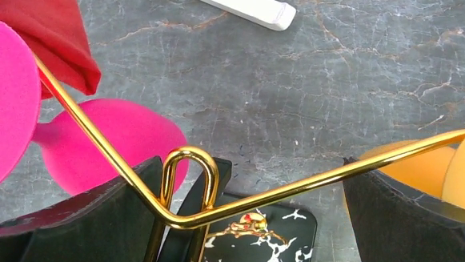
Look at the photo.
Input: How far left or right of the fingertips is the red cloth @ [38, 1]?
1. right 131 mm 2. left 131 mm
Output: 2
Input: Robot self-check: advance 140 mm in gripper direction; still short of the red cloth?
1. No 2. Yes
Output: 1
